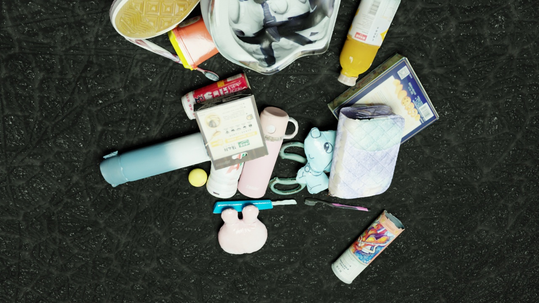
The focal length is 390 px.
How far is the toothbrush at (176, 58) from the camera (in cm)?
72.2
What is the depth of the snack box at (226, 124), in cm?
73.5
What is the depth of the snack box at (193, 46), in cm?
68.0
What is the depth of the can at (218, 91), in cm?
75.5
